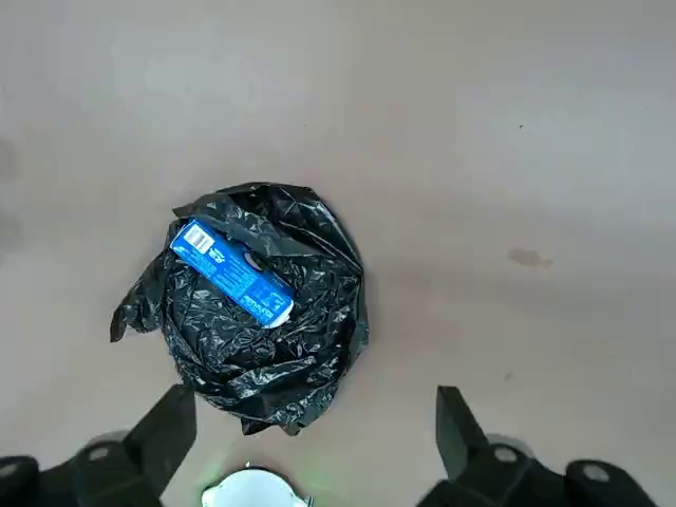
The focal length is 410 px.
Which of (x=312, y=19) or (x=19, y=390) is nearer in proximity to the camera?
(x=312, y=19)

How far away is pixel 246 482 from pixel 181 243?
0.436 meters

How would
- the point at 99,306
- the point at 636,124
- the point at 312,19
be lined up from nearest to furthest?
the point at 312,19, the point at 636,124, the point at 99,306

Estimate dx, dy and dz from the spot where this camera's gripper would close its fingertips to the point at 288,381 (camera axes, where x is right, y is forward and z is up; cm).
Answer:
(-7.1, 47.8, -13.9)

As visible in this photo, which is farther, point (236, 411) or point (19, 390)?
point (19, 390)

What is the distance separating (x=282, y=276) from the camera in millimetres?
609

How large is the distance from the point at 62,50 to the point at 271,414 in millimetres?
578

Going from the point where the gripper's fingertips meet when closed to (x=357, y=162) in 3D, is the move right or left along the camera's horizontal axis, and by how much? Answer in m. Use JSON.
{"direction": "right", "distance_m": 0.033}

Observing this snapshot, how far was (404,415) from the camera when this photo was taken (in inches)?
27.38

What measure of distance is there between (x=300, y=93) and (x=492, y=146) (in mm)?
275

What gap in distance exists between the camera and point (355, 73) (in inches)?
21.42

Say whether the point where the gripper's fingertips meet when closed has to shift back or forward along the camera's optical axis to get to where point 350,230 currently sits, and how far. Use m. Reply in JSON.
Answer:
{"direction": "forward", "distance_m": 0.449}

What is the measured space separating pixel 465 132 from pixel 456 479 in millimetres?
551

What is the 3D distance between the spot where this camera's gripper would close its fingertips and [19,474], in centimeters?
9.1

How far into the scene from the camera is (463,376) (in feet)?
2.211

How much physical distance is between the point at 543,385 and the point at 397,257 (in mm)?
336

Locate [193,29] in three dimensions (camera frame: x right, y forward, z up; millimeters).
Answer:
(-190, 529, 300)

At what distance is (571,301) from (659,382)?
0.740 ft

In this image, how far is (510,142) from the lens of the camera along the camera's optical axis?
1.866 ft

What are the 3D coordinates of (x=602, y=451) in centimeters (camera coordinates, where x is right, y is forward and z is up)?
(46.4, 71.7, -33.9)

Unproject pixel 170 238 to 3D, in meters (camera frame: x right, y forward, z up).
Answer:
(-0.239, 0.577, 0.030)

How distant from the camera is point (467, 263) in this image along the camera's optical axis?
0.619 meters

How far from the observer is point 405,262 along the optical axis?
2.029ft

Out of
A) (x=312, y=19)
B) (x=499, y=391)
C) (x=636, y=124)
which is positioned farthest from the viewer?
(x=499, y=391)

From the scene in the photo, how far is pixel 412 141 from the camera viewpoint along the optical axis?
56.9cm

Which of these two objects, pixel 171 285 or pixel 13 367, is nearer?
pixel 171 285

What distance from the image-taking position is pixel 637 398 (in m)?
0.687
